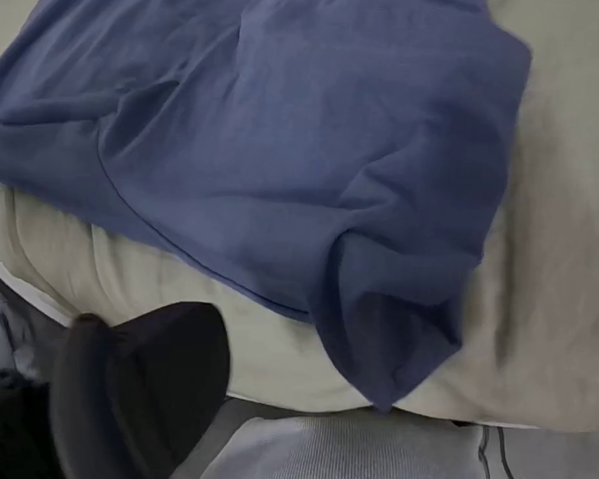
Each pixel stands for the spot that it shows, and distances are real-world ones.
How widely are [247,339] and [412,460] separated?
0.281 ft

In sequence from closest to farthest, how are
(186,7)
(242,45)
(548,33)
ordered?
(548,33) < (242,45) < (186,7)

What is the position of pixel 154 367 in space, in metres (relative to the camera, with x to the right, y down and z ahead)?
(-0.032, 0.028, 0.076)

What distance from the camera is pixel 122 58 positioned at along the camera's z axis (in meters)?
0.255

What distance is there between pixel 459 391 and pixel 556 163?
10.4 centimetres

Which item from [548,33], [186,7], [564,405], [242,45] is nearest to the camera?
[564,405]

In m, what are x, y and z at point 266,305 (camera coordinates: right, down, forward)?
(-0.015, 0.027, 0.157)

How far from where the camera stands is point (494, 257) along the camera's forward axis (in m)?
0.131

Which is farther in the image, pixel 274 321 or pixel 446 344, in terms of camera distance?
pixel 274 321

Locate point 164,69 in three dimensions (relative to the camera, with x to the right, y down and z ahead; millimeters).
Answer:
(-96, -104, 225)

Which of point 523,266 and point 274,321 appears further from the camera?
point 274,321

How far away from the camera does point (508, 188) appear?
0.133 meters

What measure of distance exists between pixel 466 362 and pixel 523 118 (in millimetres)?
108

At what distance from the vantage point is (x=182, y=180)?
192mm

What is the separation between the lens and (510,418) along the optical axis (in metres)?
0.126

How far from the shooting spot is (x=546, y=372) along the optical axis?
118 mm

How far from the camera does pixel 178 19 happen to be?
0.796 feet

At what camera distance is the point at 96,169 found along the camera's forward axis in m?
0.217

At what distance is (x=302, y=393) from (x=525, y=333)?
96 millimetres

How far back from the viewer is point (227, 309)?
173 mm

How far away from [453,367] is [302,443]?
0.242ft

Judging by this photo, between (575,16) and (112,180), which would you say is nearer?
(575,16)

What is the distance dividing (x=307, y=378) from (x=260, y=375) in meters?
0.024
